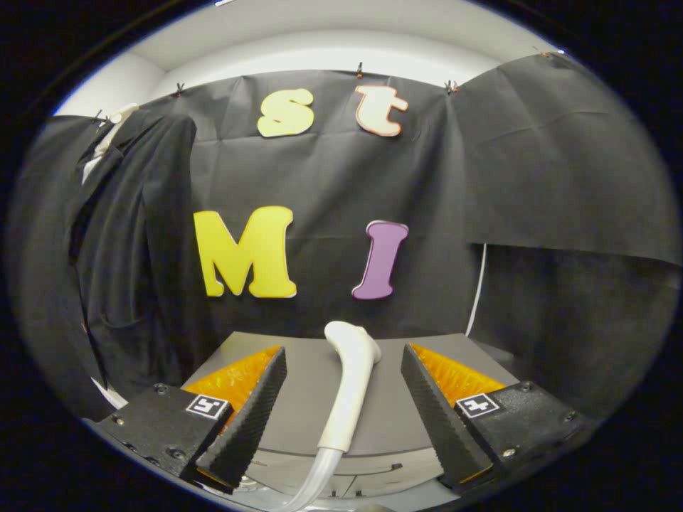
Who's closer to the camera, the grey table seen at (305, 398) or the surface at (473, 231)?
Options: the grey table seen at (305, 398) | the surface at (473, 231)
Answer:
the grey table seen at (305, 398)
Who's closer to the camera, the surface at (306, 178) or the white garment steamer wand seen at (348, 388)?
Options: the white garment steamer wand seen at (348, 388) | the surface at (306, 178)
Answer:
the white garment steamer wand seen at (348, 388)
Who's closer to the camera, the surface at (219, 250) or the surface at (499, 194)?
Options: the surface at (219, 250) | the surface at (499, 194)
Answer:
the surface at (499, 194)
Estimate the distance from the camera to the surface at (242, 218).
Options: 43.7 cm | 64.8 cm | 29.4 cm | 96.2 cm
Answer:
64.8 cm
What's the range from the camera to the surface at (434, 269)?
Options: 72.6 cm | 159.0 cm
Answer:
72.6 cm
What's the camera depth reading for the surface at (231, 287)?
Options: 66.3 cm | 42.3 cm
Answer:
66.3 cm
